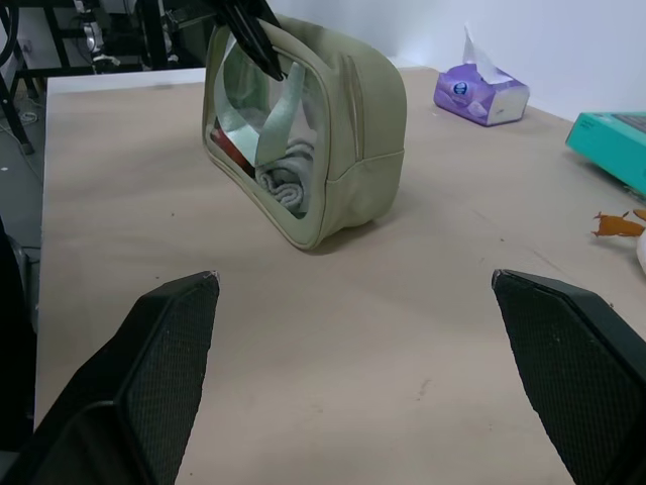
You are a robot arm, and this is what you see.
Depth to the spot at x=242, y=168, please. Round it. 0.41 metres
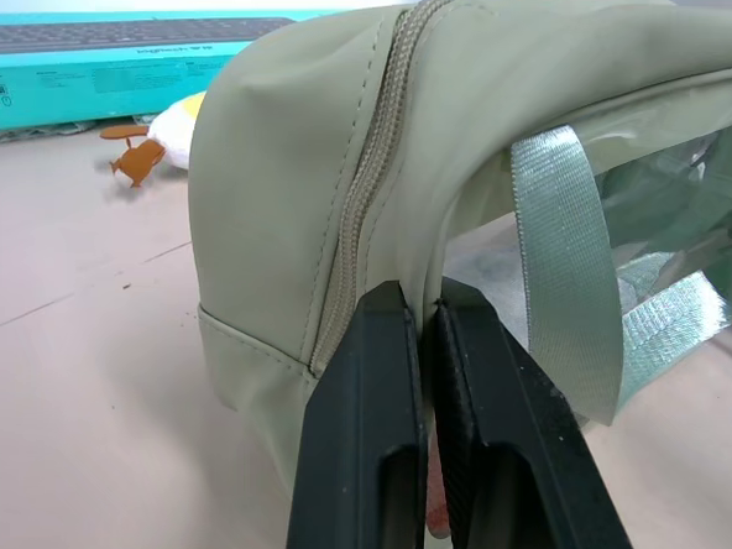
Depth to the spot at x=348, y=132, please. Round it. 0.10 metres
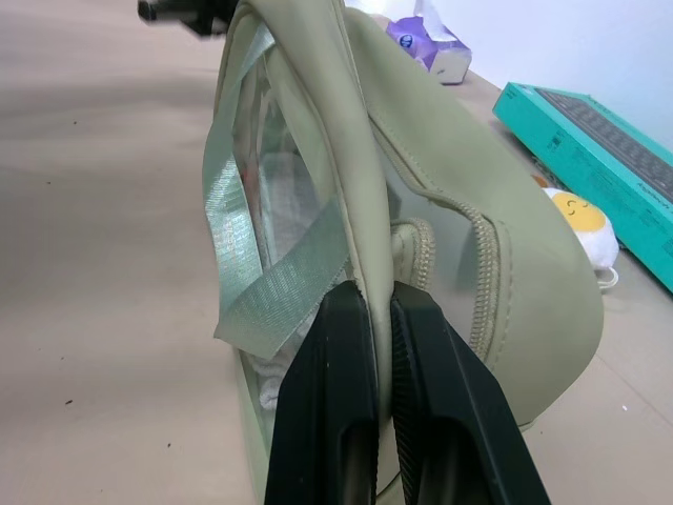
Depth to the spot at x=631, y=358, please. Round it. 0.29 metres
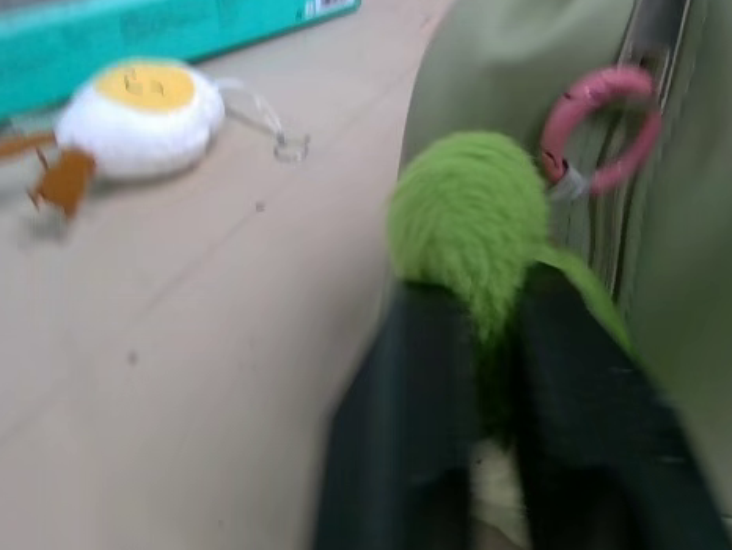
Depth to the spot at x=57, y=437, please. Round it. 0.21 metres
